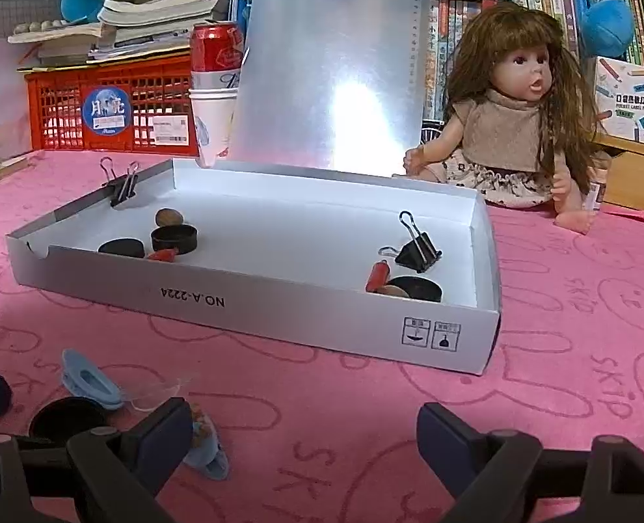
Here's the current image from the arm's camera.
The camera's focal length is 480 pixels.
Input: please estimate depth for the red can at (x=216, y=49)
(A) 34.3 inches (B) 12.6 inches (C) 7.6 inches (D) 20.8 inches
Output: (D)
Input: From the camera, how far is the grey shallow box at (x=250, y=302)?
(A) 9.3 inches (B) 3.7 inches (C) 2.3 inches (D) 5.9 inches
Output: (A)
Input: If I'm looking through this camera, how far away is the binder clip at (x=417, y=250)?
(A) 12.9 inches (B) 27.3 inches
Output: (A)
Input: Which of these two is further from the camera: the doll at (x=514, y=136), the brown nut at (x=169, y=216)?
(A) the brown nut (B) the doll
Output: (B)
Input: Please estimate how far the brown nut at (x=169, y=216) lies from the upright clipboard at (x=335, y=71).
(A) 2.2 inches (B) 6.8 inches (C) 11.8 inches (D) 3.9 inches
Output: (C)
